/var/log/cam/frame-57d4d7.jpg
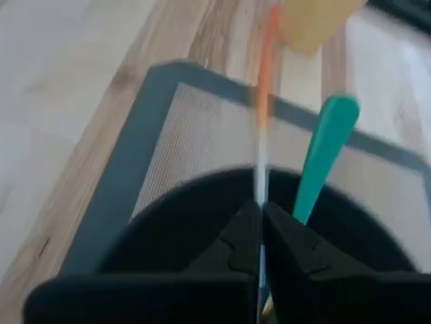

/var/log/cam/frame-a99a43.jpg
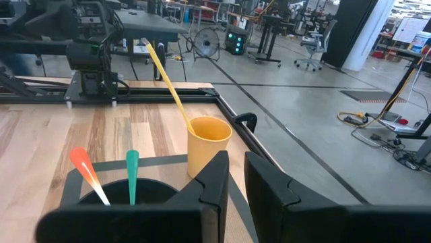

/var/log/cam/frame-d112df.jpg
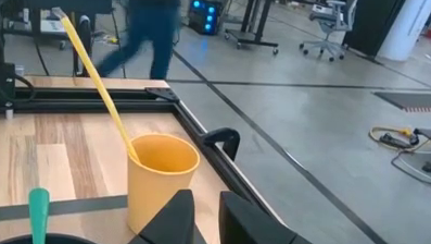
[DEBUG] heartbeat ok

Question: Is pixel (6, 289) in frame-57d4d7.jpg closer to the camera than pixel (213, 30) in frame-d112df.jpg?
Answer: yes

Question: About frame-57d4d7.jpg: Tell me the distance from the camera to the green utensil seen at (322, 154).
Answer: 0.131 metres

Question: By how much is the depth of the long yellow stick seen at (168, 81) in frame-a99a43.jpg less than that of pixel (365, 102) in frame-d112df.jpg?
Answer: 3.696 metres

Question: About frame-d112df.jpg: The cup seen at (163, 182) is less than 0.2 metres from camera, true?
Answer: no

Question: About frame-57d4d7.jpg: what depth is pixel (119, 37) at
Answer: 0.231 metres

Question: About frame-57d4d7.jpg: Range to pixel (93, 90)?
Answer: 0.203 metres

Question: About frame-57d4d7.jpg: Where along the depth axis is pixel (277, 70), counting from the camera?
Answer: 0.270 metres

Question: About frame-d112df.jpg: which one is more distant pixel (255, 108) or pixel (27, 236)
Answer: pixel (255, 108)

